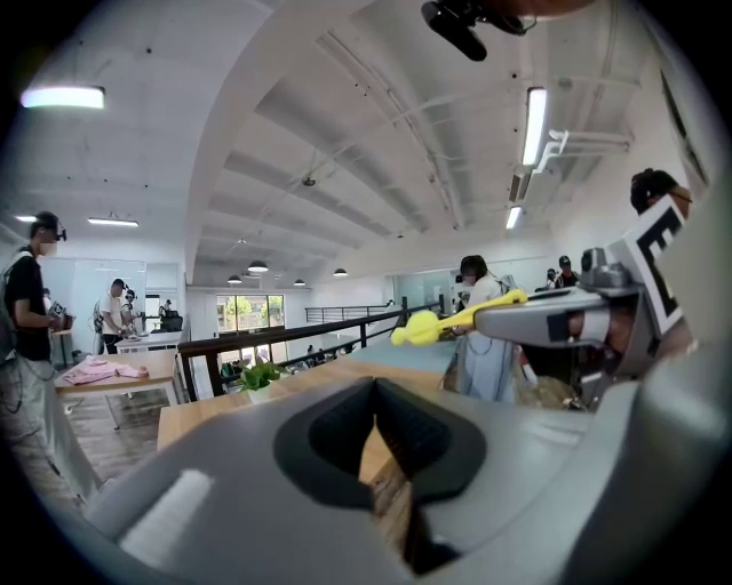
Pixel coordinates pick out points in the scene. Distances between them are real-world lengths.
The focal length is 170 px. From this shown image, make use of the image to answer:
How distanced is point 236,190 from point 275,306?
15.163ft

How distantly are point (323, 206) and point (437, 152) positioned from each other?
2.78m

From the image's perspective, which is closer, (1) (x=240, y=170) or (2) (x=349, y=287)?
(1) (x=240, y=170)

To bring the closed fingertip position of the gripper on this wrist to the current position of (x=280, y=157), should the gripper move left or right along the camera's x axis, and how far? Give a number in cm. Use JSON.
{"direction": "left", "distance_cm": 160.3}

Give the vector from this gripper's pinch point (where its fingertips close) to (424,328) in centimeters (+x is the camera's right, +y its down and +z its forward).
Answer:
(4.7, -1.5, 6.0)

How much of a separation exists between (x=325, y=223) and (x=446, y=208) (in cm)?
349.0

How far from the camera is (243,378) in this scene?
620 millimetres

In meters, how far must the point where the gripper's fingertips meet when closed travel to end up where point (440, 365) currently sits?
1.14

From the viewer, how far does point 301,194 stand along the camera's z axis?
11.151ft

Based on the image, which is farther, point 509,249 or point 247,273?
point 247,273

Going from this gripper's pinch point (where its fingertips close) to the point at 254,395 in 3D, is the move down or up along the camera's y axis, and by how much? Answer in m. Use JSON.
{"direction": "down", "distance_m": 0.405}

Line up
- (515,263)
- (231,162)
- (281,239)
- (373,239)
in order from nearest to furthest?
(231,162) → (515,263) → (281,239) → (373,239)

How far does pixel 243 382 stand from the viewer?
603 millimetres

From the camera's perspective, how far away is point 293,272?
22.994 feet

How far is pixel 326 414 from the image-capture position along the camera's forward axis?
63 millimetres

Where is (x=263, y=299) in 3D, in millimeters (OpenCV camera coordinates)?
(-4185, 336, 6095)

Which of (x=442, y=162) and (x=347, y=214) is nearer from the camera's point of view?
(x=442, y=162)

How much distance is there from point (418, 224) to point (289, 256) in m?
4.98

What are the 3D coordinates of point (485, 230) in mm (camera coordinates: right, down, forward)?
(3640, -1947, 4711)

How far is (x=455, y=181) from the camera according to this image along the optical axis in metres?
3.10

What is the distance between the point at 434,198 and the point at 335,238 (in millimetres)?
3444

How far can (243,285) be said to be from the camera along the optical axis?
5780mm

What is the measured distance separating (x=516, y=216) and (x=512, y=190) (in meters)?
1.27

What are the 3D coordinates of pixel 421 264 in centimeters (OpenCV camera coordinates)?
(171.2, -91.0, 564.5)

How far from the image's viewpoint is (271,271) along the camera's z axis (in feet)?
20.81

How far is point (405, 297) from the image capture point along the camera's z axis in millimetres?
6204

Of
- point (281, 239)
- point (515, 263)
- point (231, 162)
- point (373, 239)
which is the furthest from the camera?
point (373, 239)
